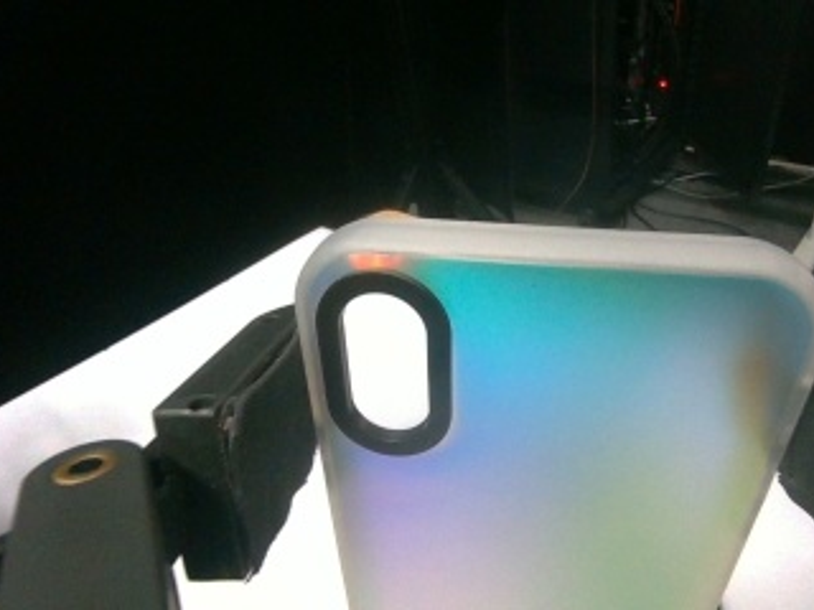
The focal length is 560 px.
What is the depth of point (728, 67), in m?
1.63
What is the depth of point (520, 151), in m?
1.68
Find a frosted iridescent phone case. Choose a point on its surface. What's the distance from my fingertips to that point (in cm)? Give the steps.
Where the fingertips would meet: at (523, 336), depth: about 11.2 cm
Frosted iridescent phone case: at (565, 420), depth: about 7.6 cm
Ahead = object depth - fingertip depth = 7.6 - 11.2 = -3.6 cm
Right of the fingertips: about 0.3 cm
Down from the fingertips: about 1.0 cm
Straight-line distance = sqrt(ahead^2 + right^2 + down^2) = sqrt((-3.6)^2 + 0.3^2 + 1.0^2) = 3.7 cm
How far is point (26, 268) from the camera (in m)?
0.95
